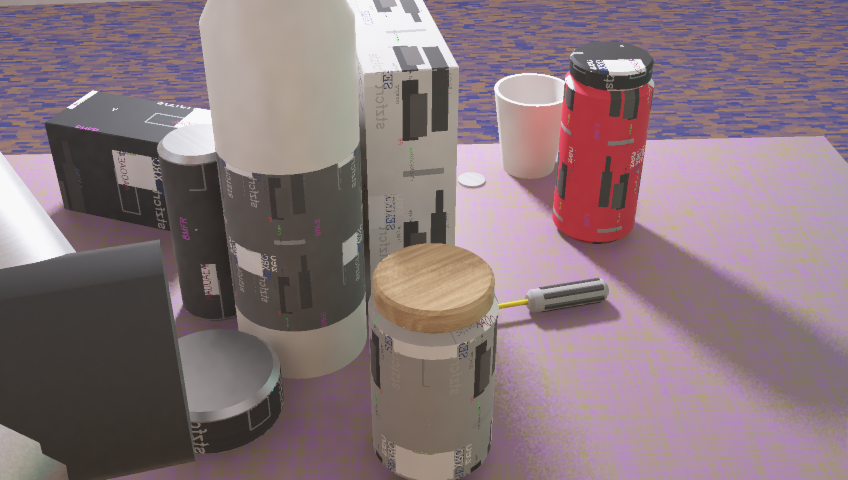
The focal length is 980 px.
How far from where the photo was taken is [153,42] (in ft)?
10.328

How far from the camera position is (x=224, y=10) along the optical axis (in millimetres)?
525

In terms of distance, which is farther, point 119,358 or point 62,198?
point 62,198

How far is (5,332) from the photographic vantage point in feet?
1.167

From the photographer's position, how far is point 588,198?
755mm

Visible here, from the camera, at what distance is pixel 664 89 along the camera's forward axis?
2862mm

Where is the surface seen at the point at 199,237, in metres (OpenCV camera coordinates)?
(-0.150, -0.002, 0.654)

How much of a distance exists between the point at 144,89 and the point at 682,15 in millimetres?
1811

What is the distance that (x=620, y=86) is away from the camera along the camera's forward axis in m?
0.703

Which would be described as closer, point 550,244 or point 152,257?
point 152,257

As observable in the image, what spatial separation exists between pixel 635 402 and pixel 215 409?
0.264m

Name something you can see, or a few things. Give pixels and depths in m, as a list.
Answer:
- screwdriver [563,295]: 0.700 m

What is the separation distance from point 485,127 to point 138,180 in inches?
76.23

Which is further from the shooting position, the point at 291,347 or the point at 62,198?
the point at 62,198

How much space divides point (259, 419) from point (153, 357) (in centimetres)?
23.5

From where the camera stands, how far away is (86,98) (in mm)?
815

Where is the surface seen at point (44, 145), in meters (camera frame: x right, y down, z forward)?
(-0.994, -0.247, 2.561)

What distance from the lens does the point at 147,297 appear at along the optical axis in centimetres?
37.0
